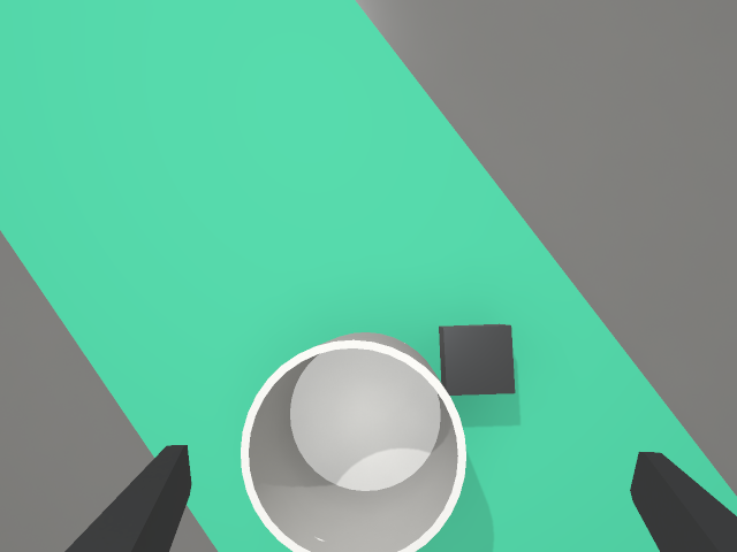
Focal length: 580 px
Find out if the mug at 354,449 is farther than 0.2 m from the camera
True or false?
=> True.
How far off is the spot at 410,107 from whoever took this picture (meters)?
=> I'd say 0.306 m.
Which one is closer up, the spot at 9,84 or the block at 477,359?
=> The block at 477,359 is the nearer one.
